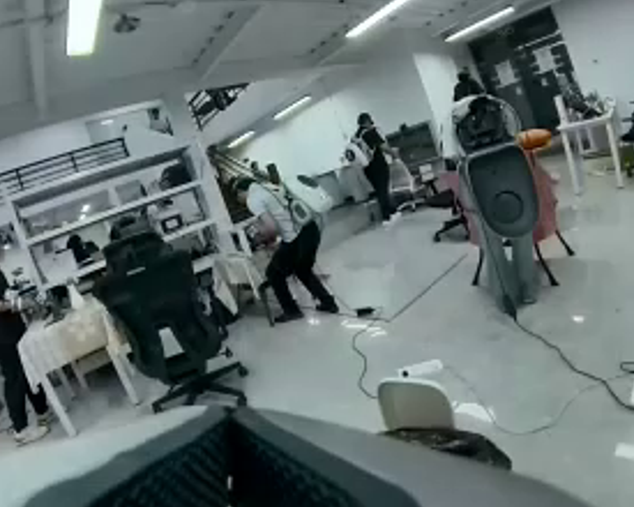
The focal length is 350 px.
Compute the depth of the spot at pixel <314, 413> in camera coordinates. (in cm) The depth of the spot at pixel <314, 413> is 173.3 cm.
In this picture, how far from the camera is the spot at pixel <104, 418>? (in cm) Looking through the camera, the spot at pixel <104, 418> is about 202.0 cm away.
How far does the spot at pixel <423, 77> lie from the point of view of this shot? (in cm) The depth of the spot at pixel <423, 77> is 476.0 cm.
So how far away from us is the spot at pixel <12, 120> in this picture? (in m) The estimated depth of the spot at pixel <12, 120> from the camera is 2.526 m.
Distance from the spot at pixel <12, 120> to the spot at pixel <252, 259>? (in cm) A string stretched from the spot at pixel <252, 259> to the spot at pixel <12, 120> would measure 288.8 cm.
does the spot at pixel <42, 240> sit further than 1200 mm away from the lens Yes
